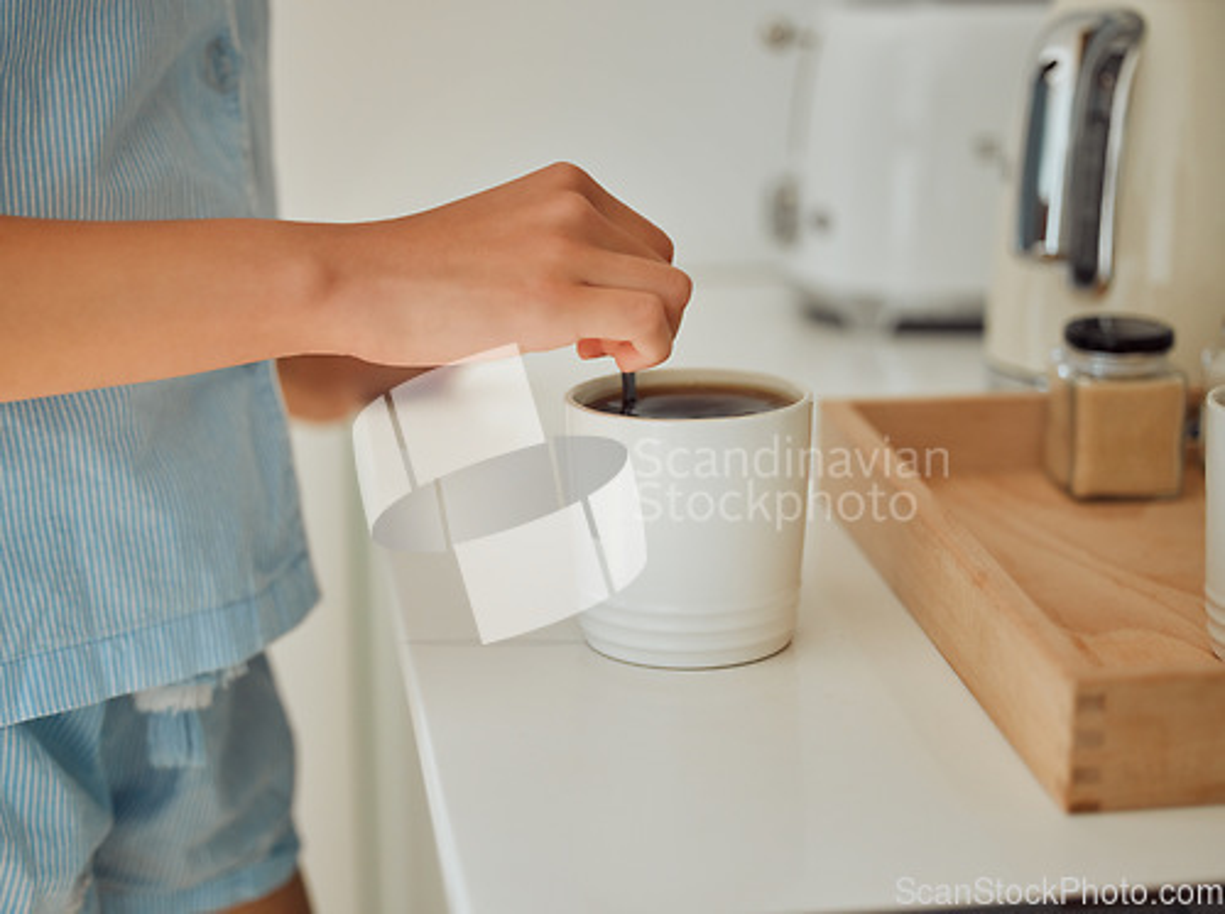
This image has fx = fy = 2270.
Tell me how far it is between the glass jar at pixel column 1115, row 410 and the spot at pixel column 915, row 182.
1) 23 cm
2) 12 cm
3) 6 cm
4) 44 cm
4)
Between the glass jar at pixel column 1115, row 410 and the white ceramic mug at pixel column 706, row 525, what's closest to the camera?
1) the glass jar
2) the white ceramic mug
2)
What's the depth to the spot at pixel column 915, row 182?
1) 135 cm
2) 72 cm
1)
